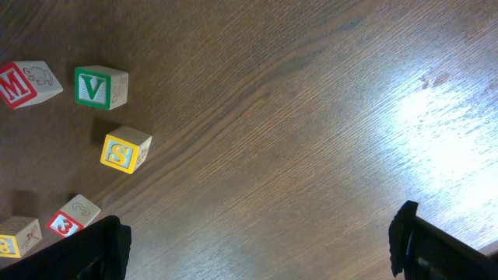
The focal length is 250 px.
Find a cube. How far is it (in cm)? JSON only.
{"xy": [127, 144], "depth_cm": 22.2}
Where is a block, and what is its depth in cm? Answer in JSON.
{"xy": [29, 85], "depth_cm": 20.7}
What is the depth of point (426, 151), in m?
0.25
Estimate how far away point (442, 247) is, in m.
0.07
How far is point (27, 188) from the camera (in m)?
0.28
